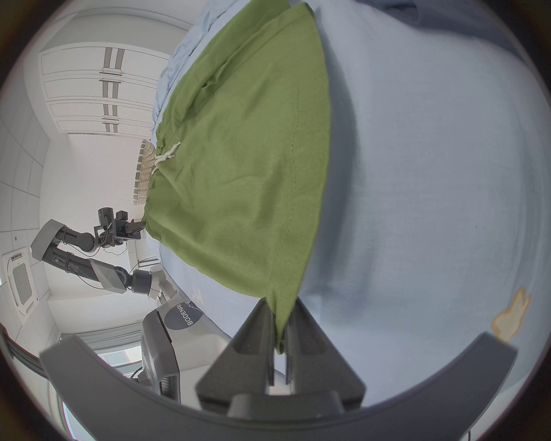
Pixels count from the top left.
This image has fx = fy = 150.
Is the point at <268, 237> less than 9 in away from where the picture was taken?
yes

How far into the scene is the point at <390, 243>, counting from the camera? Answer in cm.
5.7 cm

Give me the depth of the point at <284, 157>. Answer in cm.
9.4 cm

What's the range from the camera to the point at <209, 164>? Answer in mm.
155 mm

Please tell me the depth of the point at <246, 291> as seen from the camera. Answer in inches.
4.6 in

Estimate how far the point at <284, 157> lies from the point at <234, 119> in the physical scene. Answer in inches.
3.3 in

